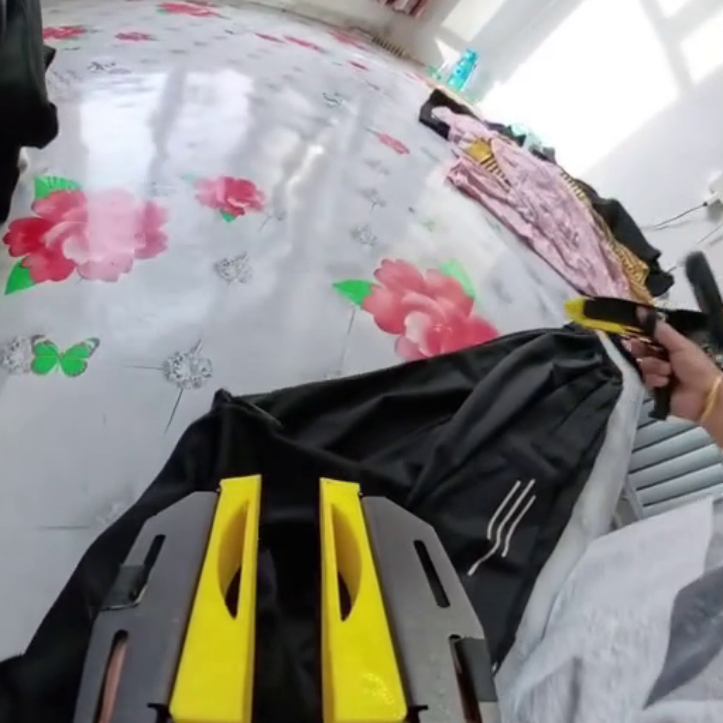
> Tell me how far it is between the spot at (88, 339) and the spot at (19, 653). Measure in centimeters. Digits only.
27.1
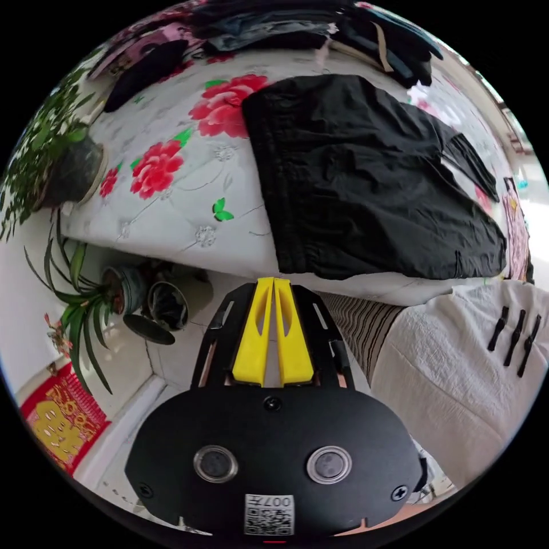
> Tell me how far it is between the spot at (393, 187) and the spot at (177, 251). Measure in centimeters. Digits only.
47.1
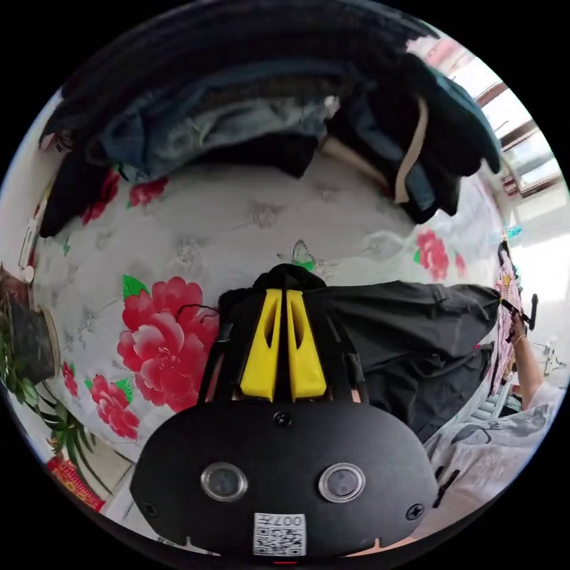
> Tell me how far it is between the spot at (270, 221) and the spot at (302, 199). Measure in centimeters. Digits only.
8.5
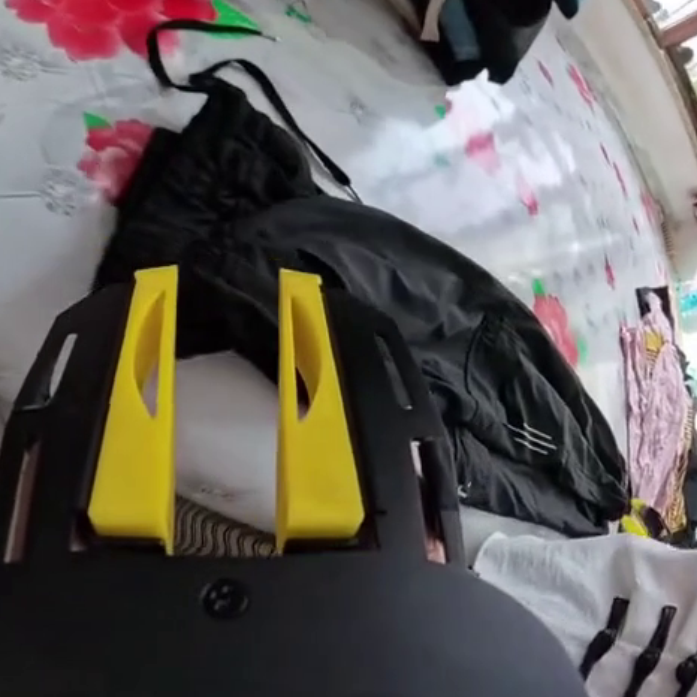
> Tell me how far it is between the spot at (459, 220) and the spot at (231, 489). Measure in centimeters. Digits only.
53.2
